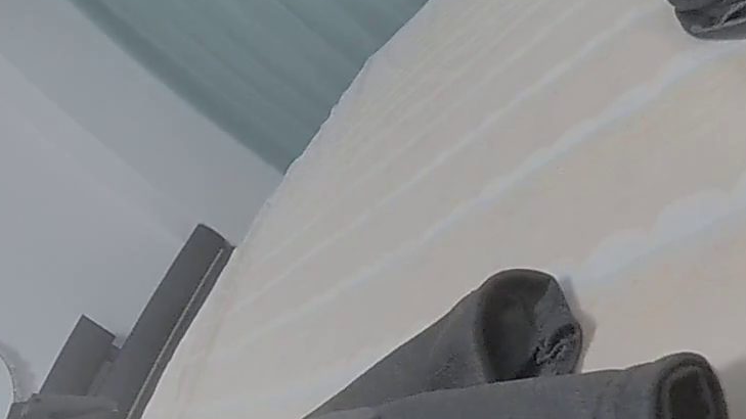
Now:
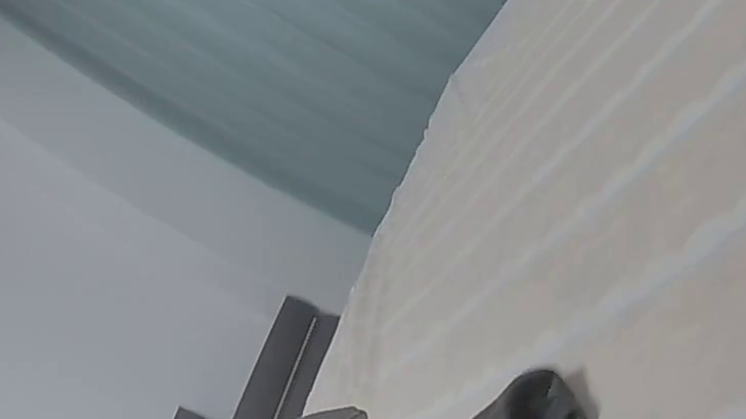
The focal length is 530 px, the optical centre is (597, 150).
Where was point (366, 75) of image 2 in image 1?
[303, 29]
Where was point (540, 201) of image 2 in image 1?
[309, 272]
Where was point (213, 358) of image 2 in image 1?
[119, 270]
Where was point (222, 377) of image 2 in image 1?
[125, 290]
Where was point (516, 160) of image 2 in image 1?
[325, 215]
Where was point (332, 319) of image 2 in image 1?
[238, 251]
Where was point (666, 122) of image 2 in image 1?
[355, 268]
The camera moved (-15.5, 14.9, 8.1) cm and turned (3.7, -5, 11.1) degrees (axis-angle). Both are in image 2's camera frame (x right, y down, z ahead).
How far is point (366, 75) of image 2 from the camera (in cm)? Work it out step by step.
In image 1: (303, 29)
Lens distortion: too large to triangulate
Estimated depth ≈ 188.9 cm
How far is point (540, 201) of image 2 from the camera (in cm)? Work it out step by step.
In image 1: (309, 272)
Lens distortion: too large to triangulate
Estimated depth ≈ 37.4 cm
